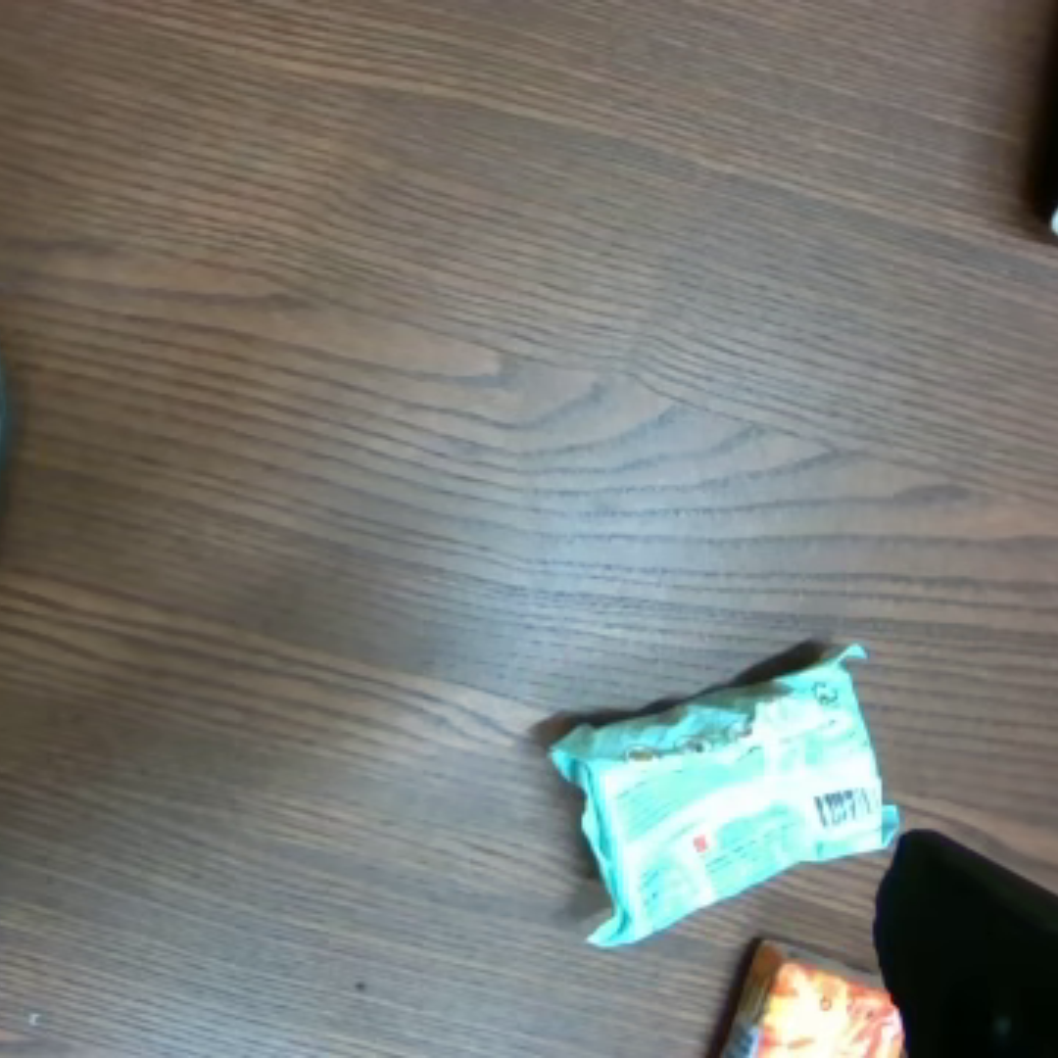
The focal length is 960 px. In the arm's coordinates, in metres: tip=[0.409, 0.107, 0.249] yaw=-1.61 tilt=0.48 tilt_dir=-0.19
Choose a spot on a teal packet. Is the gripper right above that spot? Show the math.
Teal packet: pixel (733, 780)
Going straight down, the gripper lands at: (372, 636)
Gap right in the image: about 0.126 m
Gap up in the image: about -0.048 m
Image right, in the arm's axes = (cos(yaw), sin(yaw)) = (cos(-1.61), sin(-1.61)) = (-0.039, -0.999)
Image up, in the arm's axes = (-sin(yaw), cos(yaw)) = (0.999, -0.039)
Move = gap right * image right + gap up * image up = 0.126 * (-0.039, -0.999) + (-0.048) * (0.999, -0.039) = (-0.053, -0.124) m
New position = tip + move = (0.409, 0.107) + (-0.053, -0.124) = (0.356, -0.017) m
Length of the move = sqrt((-0.053)^2 + (-0.124)^2) = 0.135 m
Lined up (within 0.02 m)? 0.135 >= 0.02, so no
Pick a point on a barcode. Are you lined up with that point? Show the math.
Barcode: pixel (844, 806)
Going straight down, the gripper lands at: (372, 636)
Gap right in the image: about 0.170 m
Gap up in the image: about -0.060 m
Image right, in the arm's axes = (cos(yaw), sin(yaw)) = (cos(-1.61), sin(-1.61)) = (-0.039, -0.999)
Image up, in the arm's axes = (-sin(yaw), cos(yaw)) = (0.999, -0.039)
Move = gap right * image right + gap up * image up = 0.170 * (-0.039, -0.999) + (-0.060) * (0.999, -0.039) = (-0.067, -0.167) m
New position = tip + move = (0.409, 0.107) + (-0.067, -0.167) = (0.342, -0.060) m
Length of the move = sqrt((-0.067)^2 + (-0.167)^2) = 0.180 m
Lined up (within 0.02 m)? 0.180 >= 0.02, so no
